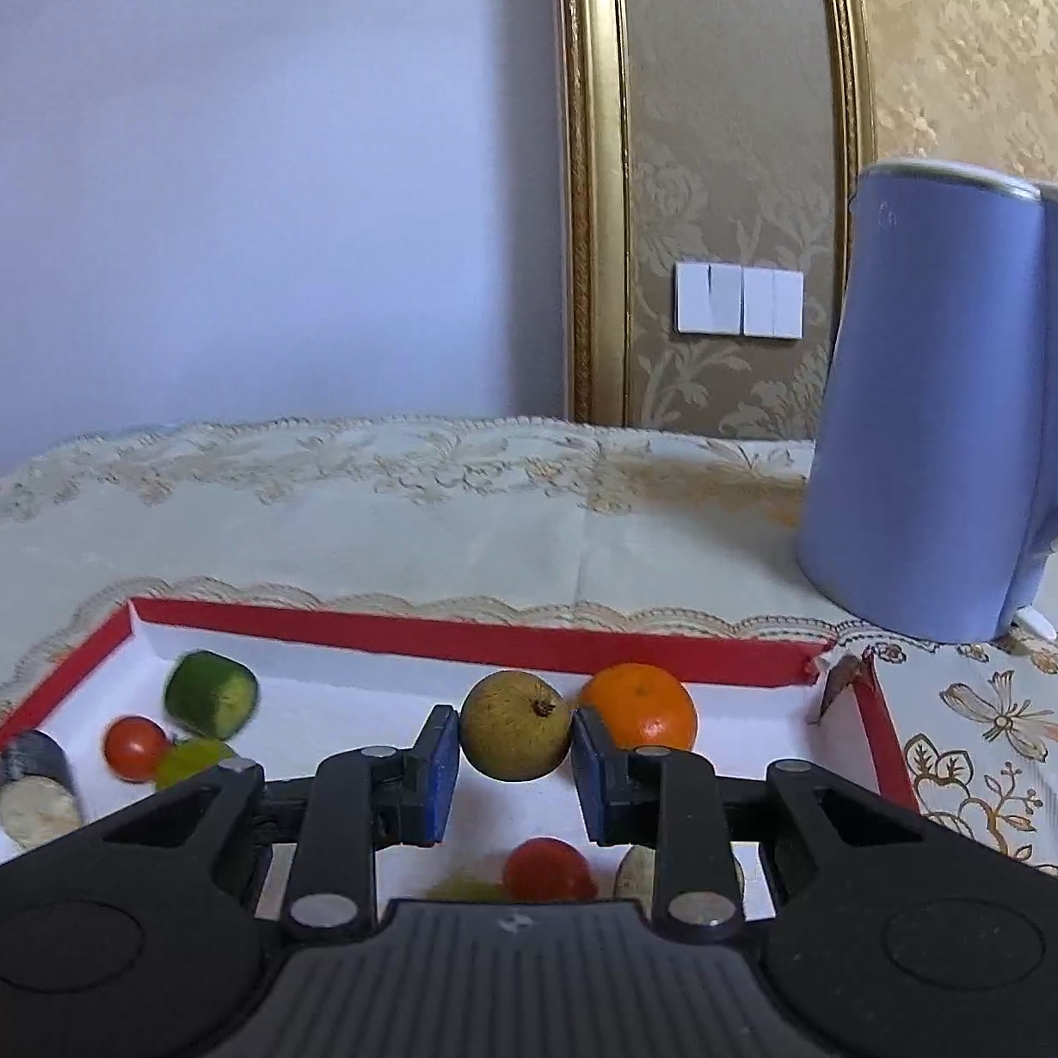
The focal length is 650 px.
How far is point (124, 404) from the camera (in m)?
0.88
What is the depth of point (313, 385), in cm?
88.0
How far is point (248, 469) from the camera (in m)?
0.51
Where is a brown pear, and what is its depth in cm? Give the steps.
Location: (513, 723)
Endpoints: (512, 781), (518, 670)
Apparent size = sqrt((518 - 512)**2 + (781 - 670)**2) = 111 px
True size ~ 2.3 cm
Depth = focal length * true size / apparent size = 650 * 2.3 / 111 = 13.5 cm
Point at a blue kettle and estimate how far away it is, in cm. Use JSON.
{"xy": [961, 408], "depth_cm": 23.1}
